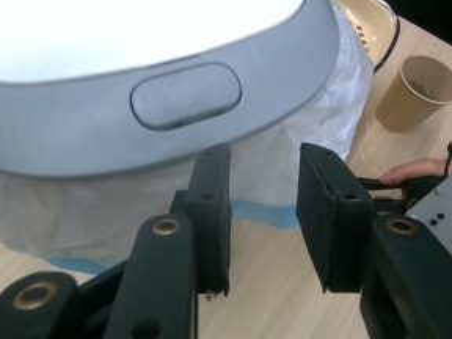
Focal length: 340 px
The brown paper cup at x=399, y=105 measures 59 mm across.
